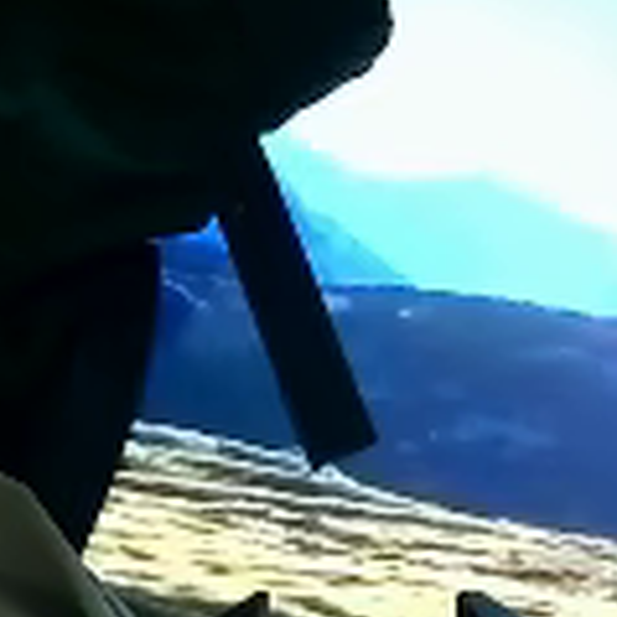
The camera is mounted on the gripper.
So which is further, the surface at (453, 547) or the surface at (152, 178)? the surface at (453, 547)
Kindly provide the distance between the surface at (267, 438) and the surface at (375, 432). about 4.9 cm
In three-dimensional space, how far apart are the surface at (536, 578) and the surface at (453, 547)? about 3.1 cm
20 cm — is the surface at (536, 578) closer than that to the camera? no
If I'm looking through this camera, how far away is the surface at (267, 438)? about 44.2 cm
